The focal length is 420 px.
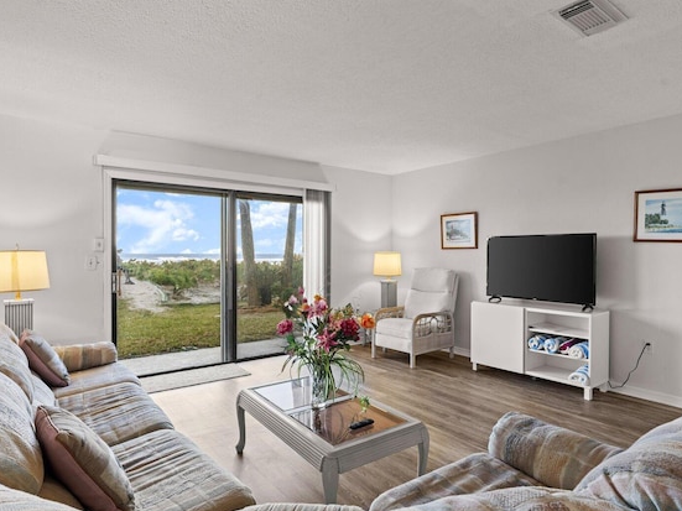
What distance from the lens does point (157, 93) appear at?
314cm

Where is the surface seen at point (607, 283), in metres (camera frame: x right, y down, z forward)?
(2.56, 0.28, 3.96)

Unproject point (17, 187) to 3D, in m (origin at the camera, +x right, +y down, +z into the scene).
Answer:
(-2.81, -0.59, 3.75)

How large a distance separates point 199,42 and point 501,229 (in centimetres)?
375

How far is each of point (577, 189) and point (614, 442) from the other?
2441 millimetres

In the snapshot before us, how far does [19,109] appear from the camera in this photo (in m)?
3.56

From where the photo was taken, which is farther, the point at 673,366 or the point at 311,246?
the point at 311,246

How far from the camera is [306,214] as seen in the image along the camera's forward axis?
5.50 meters

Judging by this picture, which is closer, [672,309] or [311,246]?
[672,309]

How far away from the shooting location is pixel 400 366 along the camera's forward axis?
189 inches

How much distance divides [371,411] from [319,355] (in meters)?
0.44

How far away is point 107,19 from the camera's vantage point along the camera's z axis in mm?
2174

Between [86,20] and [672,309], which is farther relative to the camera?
[672,309]

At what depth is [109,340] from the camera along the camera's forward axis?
4.19 meters

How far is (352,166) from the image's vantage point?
573 cm

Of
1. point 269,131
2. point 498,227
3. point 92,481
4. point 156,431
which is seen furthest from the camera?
point 498,227

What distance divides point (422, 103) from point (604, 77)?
4.04 ft

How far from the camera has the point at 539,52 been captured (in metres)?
2.47

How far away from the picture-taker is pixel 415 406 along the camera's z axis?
355cm

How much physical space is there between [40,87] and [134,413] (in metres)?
2.44

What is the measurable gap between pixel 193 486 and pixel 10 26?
8.10ft

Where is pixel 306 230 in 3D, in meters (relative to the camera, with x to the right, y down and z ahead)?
(-0.45, -0.32, 5.51)

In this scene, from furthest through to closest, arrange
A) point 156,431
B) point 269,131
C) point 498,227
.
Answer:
point 498,227 → point 269,131 → point 156,431
